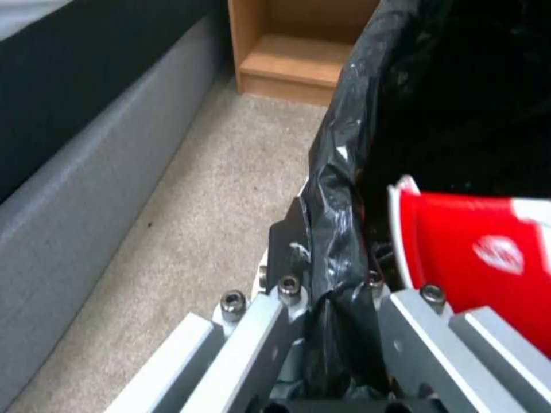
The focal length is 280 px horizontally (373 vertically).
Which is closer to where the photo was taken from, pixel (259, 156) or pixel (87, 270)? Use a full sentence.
In the depth comparison of pixel (259, 156) and pixel (87, 270), the closer one is pixel (87, 270).
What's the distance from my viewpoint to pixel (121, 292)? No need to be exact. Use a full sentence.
The z-distance from the camera to pixel (121, 292) is 49 centimetres.
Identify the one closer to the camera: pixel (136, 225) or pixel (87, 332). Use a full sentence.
Depth-wise, of pixel (136, 225) and pixel (87, 332), the nearer is pixel (87, 332).
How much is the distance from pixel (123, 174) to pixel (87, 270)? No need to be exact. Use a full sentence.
The Euclidean distance from pixel (123, 174) to pixel (87, 270) measures 14 centimetres.
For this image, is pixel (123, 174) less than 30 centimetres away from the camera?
no
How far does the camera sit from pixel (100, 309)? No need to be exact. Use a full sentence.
Seen from the camera, pixel (100, 309) lies at a depth of 47 centimetres.
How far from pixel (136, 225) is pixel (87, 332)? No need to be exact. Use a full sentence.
A straight line from pixel (87, 332) to pixel (136, 225) would be 18 centimetres long.
